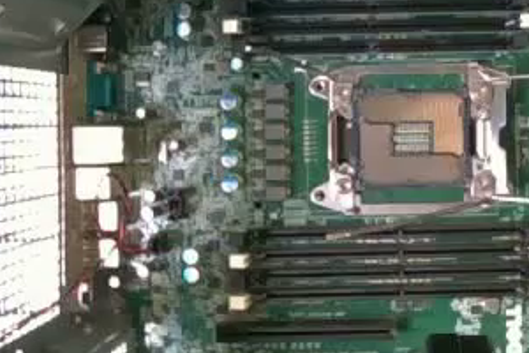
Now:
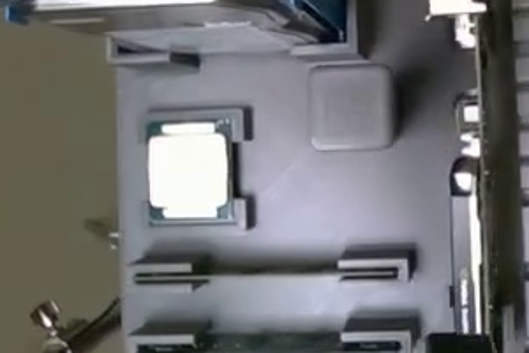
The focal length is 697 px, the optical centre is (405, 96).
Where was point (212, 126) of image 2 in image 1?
out of view
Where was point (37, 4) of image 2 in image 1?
out of view
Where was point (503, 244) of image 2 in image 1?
out of view
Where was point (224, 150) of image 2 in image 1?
out of view
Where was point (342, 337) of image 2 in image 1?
out of view
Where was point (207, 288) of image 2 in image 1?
out of view
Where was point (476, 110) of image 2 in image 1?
out of view
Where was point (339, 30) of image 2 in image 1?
out of view
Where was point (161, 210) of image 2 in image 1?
out of view
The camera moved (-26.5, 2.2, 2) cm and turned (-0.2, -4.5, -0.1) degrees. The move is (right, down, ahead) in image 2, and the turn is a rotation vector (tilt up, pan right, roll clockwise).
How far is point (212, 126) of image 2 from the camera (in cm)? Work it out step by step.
Match in image 1: out of view, so can't triangulate
Depth by eye ≈ 36.6 cm
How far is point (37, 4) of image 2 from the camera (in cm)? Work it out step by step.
Match in image 1: out of view, so can't triangulate
Depth by eye ≈ 23.8 cm
